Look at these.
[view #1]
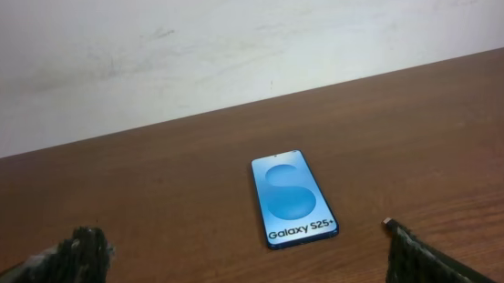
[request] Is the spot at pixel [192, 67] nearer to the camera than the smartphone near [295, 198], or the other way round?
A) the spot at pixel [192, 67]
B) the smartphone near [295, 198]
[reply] B
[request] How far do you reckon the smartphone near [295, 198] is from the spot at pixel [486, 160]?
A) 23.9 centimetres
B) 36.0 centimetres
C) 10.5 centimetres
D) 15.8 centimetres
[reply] A
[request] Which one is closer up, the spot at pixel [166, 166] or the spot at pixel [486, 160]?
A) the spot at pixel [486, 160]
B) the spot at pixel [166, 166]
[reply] A
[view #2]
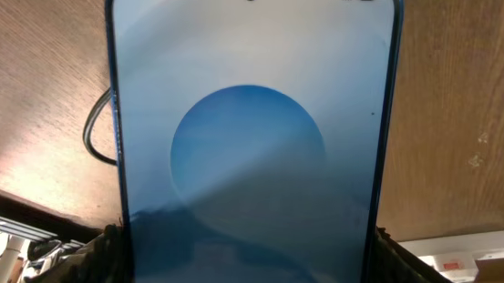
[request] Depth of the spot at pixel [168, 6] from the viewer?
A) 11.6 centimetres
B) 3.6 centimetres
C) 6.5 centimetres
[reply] C
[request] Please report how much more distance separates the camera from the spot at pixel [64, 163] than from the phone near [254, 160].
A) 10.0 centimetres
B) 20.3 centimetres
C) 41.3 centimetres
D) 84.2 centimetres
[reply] B
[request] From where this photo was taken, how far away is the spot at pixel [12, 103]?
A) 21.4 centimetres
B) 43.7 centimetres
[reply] A
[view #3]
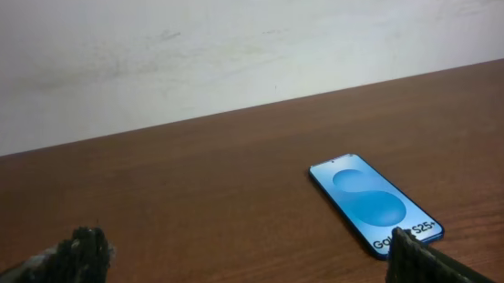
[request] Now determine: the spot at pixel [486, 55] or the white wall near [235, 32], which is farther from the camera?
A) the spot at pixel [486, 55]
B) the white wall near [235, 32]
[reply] A
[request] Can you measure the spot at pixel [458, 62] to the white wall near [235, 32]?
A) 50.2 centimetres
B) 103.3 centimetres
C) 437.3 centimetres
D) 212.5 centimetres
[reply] A
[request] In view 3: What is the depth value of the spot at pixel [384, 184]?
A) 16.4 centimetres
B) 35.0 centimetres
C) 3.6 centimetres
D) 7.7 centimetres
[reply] B
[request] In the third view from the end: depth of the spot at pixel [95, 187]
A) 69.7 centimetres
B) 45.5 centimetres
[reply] B
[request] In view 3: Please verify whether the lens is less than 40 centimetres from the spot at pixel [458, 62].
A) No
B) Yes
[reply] A
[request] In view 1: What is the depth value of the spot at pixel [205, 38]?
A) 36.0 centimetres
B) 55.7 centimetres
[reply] B
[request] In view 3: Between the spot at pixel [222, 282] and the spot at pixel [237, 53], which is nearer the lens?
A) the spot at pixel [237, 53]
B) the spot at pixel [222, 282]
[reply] B
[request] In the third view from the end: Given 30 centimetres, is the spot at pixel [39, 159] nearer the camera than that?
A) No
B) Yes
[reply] A
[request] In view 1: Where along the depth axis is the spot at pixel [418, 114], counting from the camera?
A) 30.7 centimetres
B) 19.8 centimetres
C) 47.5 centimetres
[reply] C
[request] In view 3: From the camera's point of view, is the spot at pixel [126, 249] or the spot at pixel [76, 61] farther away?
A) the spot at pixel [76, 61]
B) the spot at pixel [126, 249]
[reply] A
